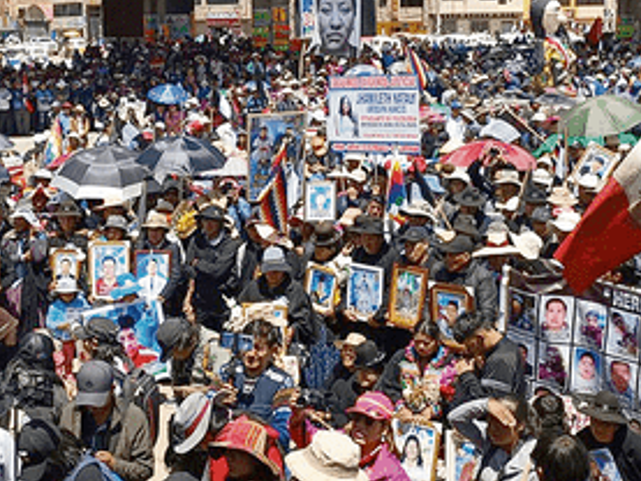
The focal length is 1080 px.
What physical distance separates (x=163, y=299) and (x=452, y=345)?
10.1ft

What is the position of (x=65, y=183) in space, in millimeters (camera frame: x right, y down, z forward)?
(-2766, -615, 11591)

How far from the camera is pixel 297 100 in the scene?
22522 mm

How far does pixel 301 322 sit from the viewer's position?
25.0 ft

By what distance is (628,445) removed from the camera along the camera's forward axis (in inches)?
210

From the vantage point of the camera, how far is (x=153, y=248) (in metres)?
9.26

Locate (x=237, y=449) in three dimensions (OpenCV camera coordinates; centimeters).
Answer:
(-35, 86, 450)

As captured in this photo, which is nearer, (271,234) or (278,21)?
(271,234)

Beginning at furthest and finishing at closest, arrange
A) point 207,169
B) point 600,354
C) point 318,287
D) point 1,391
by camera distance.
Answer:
point 207,169, point 318,287, point 600,354, point 1,391

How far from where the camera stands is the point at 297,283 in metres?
7.82

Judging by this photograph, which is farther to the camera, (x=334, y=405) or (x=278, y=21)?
(x=278, y=21)

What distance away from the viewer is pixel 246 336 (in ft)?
21.4

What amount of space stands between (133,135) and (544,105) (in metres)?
7.41

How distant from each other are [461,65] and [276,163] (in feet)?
94.2

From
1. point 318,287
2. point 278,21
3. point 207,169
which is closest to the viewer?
point 318,287

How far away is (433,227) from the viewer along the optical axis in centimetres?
1026

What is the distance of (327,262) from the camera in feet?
26.7

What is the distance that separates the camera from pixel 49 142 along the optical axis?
17.7 m

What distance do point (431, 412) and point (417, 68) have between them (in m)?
11.6

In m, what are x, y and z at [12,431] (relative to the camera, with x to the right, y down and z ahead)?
(-1.66, 1.03, 5.75)

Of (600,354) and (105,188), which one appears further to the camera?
(105,188)

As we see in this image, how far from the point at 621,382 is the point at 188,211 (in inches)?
220

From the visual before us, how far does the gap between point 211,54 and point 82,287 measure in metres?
30.4
